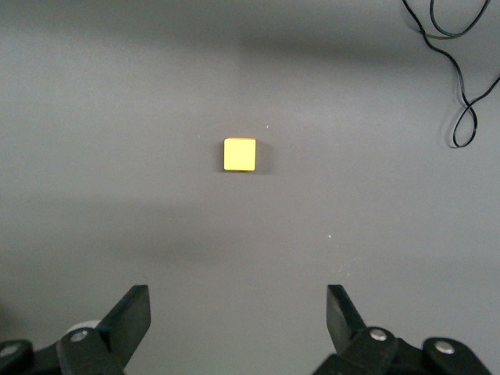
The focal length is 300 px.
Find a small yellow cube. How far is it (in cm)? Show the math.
Position in the image: (238, 148)
Edge pixels: (240, 138), (240, 170)
Size in pixels = 170 - 138 = 32 px
Physical size ≈ 5.2 cm
Depth = focal length · physical size / size in pixels = 300 · 5.2 / 32 = 48.8 cm
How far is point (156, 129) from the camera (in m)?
0.536
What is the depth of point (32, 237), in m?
0.576
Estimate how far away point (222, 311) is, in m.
0.599
